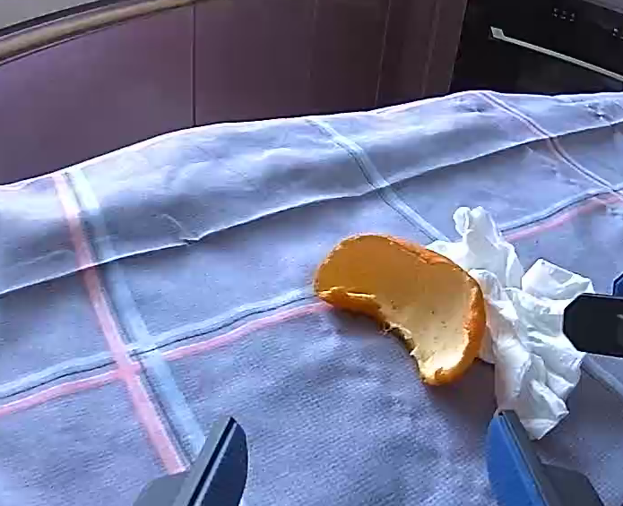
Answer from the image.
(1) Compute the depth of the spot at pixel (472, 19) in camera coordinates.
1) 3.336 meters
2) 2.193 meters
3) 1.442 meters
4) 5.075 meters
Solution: 3
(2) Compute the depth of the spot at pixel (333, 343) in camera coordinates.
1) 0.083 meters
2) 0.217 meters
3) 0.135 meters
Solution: 2
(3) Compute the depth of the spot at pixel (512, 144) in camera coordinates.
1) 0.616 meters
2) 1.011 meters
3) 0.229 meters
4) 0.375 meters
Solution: 4
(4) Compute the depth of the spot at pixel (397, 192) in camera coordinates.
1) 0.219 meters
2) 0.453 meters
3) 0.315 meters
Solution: 3
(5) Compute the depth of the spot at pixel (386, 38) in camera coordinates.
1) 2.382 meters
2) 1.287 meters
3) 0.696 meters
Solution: 2
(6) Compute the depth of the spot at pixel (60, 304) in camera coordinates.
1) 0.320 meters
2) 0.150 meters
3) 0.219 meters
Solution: 3
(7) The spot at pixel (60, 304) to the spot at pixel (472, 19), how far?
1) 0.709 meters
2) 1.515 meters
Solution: 2
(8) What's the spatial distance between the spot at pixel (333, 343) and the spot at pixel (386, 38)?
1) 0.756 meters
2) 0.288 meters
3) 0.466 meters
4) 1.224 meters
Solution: 4
